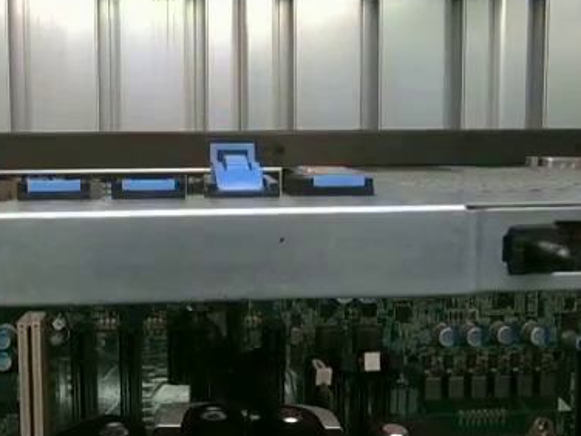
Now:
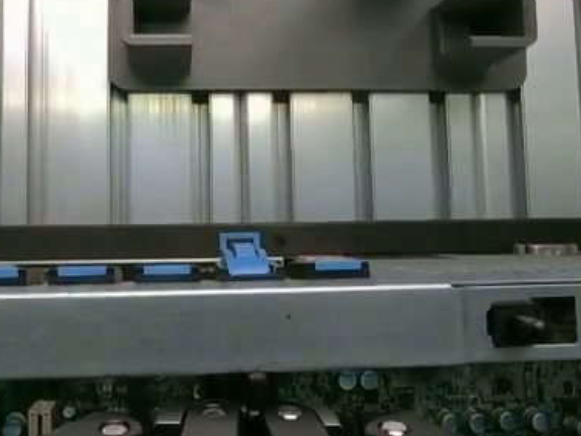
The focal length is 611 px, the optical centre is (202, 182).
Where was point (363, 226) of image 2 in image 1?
[368, 135]
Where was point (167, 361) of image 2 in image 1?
[147, 288]
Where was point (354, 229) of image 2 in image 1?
[358, 138]
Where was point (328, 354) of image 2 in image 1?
[325, 282]
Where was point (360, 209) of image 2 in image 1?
[365, 113]
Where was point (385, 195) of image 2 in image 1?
[392, 98]
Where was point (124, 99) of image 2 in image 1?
out of view
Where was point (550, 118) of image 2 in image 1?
[577, 14]
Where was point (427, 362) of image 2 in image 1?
[434, 290]
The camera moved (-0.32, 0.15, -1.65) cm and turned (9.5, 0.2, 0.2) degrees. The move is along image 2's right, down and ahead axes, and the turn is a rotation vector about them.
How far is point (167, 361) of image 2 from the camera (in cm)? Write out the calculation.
In image 1: (147, 288)
Lens distortion: small
Without the rotation = (147, 288) rotated by (-9.5, -0.2, -0.2) degrees = (143, 397)
Parallax in y = 397 - 361 = 36 px
Pixels from centre = 397 - 182 = 215 px
Depth = (focal length × move down - pixels from centre × move ahead) / parallax = (611 × 0.15 - 215 × (-1.65)) / 36 = (91.65 - (-354.75)) / 36 = 446.4 / 36 = 12.4 cm
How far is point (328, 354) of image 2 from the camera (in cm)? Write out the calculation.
In image 1: (325, 282)
Lens distortion: small
Without the rotation = (325, 282) rotated by (-9.5, -0.2, -0.2) degrees = (328, 389)
Parallax in y = 389 - 354 = 35 px
Pixels from centre = 389 - 182 = 207 px
Depth = (focal length × move down - pixels from centre × move ahead) / parallax = (611 × 0.15 - 207 × (-1.65)) / 35 = (91.65 - (-341.55)) / 35 = 433.2 / 35 = 12.4 cm
